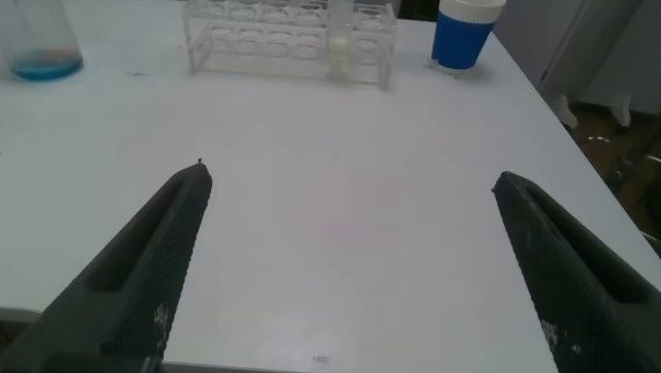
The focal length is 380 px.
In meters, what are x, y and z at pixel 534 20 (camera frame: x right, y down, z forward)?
(0.759, -0.617, 1.419)

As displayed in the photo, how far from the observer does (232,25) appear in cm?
43.2

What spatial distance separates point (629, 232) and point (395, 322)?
0.224 meters

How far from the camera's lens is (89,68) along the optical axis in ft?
1.448

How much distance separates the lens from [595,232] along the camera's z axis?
12.21 inches

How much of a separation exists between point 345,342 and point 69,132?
0.322m

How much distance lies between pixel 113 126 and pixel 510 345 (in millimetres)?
385

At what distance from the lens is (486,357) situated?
0.225m

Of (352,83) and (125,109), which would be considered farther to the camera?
(352,83)

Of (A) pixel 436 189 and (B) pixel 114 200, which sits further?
(A) pixel 436 189

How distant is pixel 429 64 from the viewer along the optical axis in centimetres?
51.5

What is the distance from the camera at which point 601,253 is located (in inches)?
3.18

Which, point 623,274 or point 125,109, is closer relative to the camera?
point 623,274

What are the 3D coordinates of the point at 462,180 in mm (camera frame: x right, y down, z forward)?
(119, -5, 342)

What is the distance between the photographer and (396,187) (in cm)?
32.9

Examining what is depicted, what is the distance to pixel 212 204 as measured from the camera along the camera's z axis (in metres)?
0.297

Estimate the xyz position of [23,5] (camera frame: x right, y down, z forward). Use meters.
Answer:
(-0.304, -0.179, 0.364)

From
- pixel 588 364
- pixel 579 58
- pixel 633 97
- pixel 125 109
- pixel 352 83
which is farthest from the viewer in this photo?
pixel 633 97

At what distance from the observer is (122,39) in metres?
0.505

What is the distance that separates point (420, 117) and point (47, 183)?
358mm

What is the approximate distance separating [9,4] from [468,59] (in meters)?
0.505

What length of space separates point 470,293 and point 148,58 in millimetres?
457

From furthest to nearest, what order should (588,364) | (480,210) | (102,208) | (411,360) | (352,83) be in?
1. (352,83)
2. (480,210)
3. (102,208)
4. (411,360)
5. (588,364)
